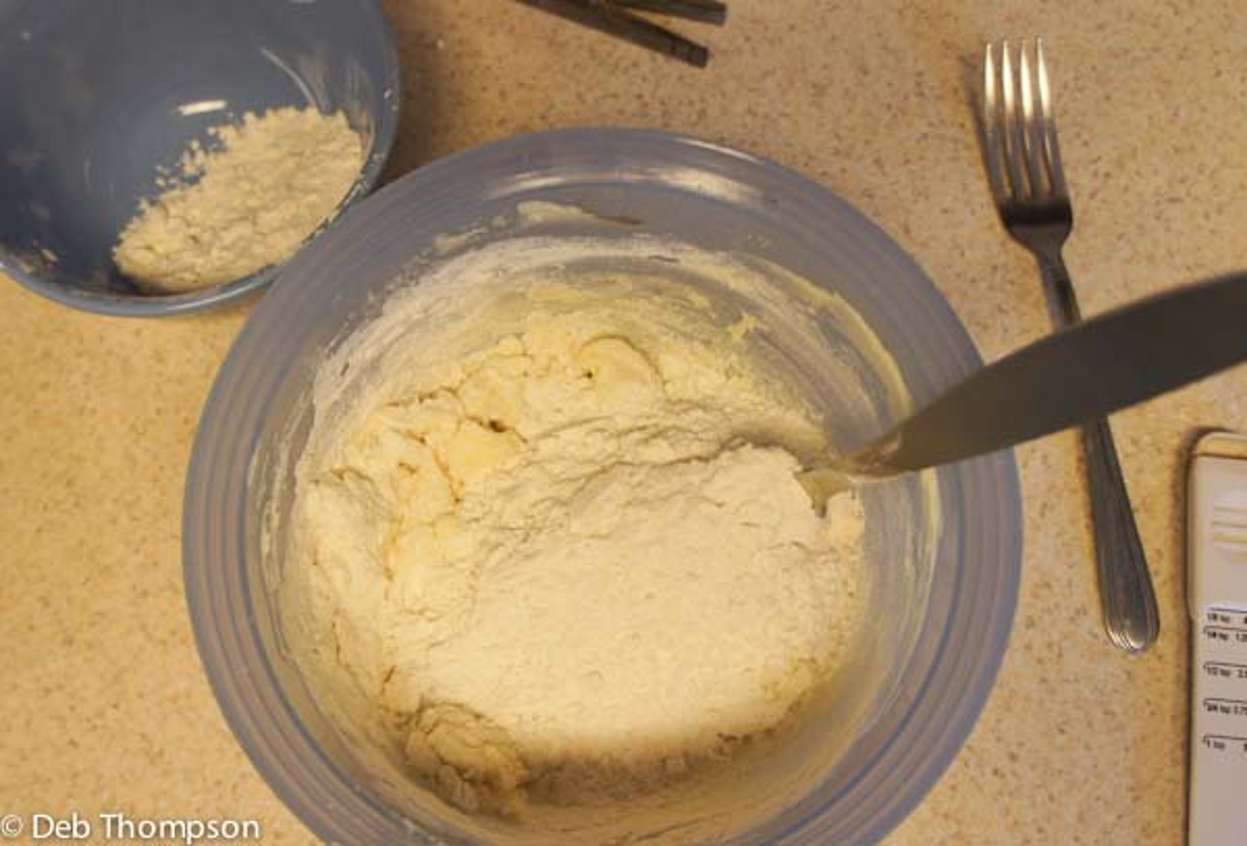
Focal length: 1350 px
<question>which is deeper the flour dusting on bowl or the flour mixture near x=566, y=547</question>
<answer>The flour dusting on bowl</answer>
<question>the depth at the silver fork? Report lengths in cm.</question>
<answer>About 42.1 cm</answer>
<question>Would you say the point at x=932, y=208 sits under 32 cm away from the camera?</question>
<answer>Nope</answer>
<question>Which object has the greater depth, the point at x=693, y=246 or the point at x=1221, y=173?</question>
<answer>The point at x=1221, y=173</answer>
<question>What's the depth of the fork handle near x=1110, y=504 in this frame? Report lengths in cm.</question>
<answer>About 39.4 cm</answer>
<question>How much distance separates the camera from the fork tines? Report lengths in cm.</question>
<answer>About 42.6 cm</answer>
